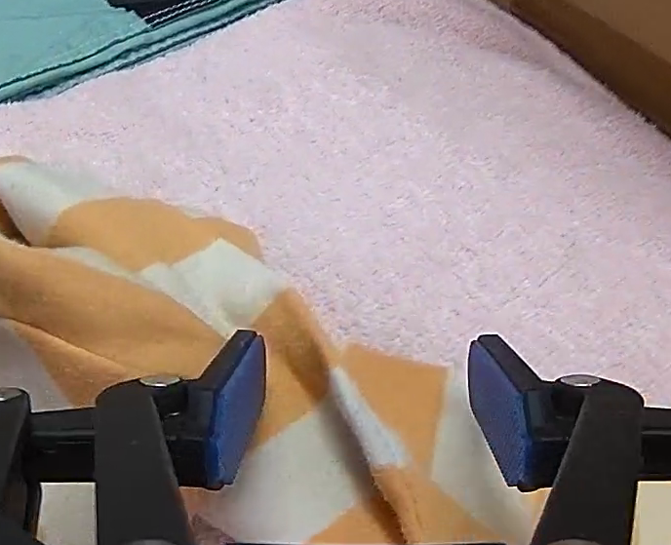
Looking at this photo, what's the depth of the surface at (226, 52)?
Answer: Approx. 25.2 cm
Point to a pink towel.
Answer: (457, 141)
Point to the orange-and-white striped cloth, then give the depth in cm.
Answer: (127, 276), 14.2 cm
